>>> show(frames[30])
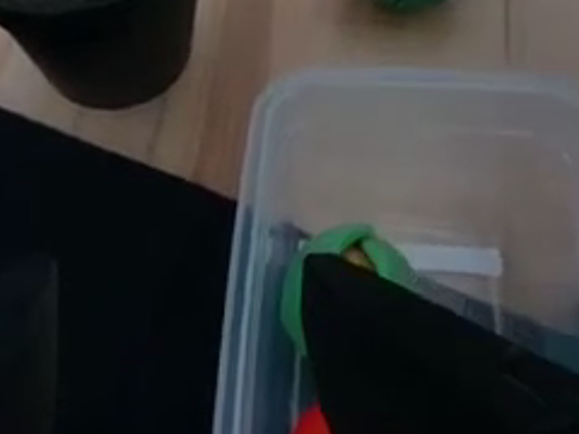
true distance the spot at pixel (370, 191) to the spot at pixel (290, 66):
9.3 cm.
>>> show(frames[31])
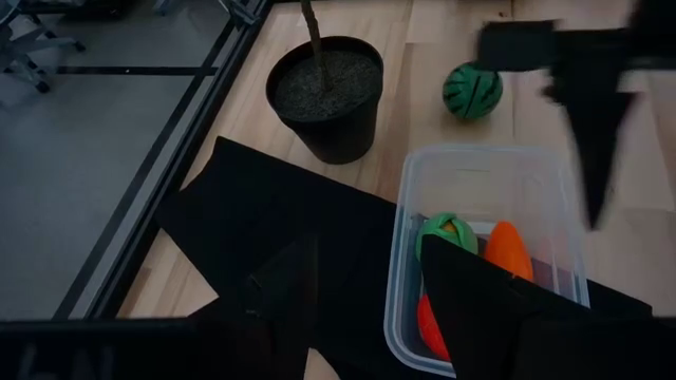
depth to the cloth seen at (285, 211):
38.7 cm.
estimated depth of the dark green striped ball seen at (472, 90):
36.7 cm.
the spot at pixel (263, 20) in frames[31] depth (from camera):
59.6 cm.
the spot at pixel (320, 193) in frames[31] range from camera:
38.8 cm.
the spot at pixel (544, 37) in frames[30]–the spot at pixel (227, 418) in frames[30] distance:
27.6 cm.
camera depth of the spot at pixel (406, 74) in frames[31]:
47.2 cm.
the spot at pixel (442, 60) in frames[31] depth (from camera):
47.2 cm.
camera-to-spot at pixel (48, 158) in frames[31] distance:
189.3 cm.
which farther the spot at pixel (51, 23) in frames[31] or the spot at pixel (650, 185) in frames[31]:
The spot at pixel (51, 23) in frames[31].
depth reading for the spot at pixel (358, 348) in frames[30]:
9.2 cm.
